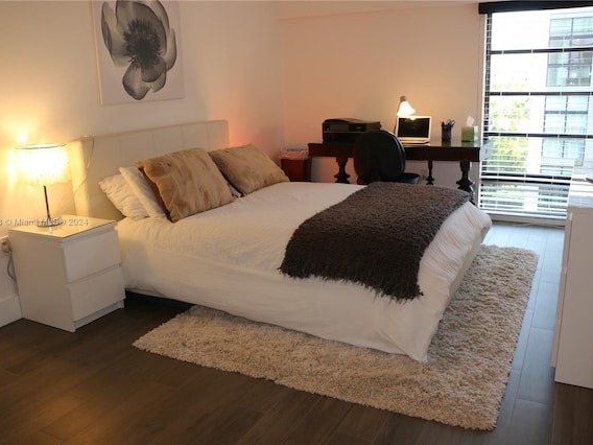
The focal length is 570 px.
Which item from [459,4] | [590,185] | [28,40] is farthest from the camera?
[459,4]

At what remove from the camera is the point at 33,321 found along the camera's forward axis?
333 cm

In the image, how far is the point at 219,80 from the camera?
195 inches

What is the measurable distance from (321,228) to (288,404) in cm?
96

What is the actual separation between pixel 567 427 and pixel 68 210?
2951mm

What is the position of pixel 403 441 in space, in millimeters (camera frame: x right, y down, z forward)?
(404, 826, 2159)

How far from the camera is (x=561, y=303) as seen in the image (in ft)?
8.18

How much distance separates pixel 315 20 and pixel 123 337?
3.84 m

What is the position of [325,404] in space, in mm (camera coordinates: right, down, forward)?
(121, 770, 2408)

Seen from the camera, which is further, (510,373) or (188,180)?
(188,180)

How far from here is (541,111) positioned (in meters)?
4.98

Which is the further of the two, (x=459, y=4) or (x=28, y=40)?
(x=459, y=4)

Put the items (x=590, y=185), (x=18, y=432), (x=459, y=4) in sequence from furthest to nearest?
(x=459, y=4)
(x=590, y=185)
(x=18, y=432)

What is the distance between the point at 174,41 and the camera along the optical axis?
171 inches

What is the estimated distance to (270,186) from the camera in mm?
4314

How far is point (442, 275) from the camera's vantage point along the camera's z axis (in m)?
2.74

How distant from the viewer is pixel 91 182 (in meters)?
3.57

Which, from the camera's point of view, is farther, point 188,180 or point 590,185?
point 188,180

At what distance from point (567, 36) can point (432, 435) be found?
12.8ft

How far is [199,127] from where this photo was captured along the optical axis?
453cm

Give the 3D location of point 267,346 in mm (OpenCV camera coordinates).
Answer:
(-147, 630, 2900)

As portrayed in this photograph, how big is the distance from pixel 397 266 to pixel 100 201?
200 centimetres

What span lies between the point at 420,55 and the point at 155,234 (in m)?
3.15
